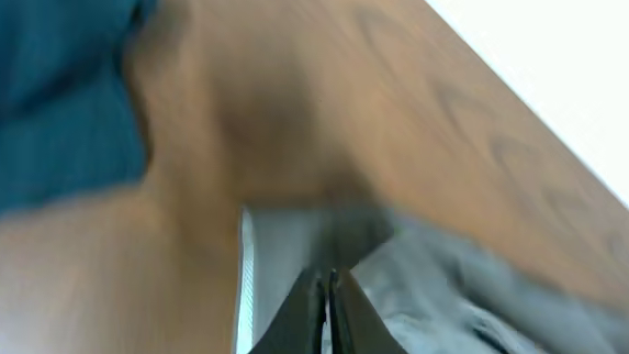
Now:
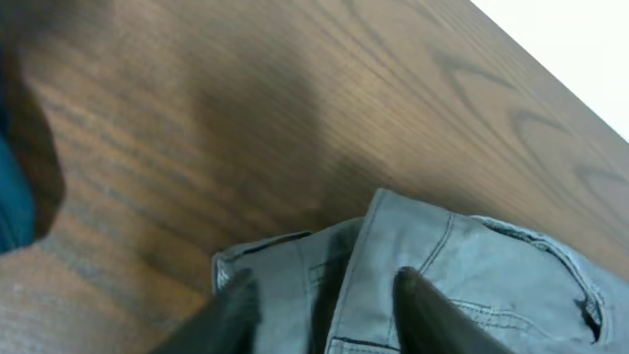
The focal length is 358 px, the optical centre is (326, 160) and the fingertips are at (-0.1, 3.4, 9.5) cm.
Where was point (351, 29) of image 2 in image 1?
[367, 55]
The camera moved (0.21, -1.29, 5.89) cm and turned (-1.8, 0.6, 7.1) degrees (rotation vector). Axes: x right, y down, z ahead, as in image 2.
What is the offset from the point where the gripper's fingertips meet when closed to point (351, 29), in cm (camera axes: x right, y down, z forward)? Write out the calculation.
Match in image 1: (367, 55)
Lens distortion: small
With the camera's turn undone = (367, 55) rotated by (1.8, -0.6, -7.1) degrees = (350, 39)
Disparity in y = 39 - 29 = 10 px
Pixels from centre = 39 - 160 = -121 px
Depth = (focal length * move down - pixels from centre * move ahead) / disparity = (358 * (-1.29) - (-121) * 5.89) / 10 = (-461.82 - (-712.69)) / 10 = 250.87 / 10 = 25.1 cm
Right of the camera = (x - centre x) * depth / focal length = (351 - 326) * 25.1 / 358 = 1.8 cm
Down from the camera = (y - centre y) * depth / focal length = (29 - 160) * 25.1 / 358 = -9.2 cm
From the fingertips = (right, down, depth) - fingertips = (1.8, -9.2, 25.1) - (-0.1, 3.4, 9.5) = (1.9, -12.6, 15.6) cm
Between the fingers? no
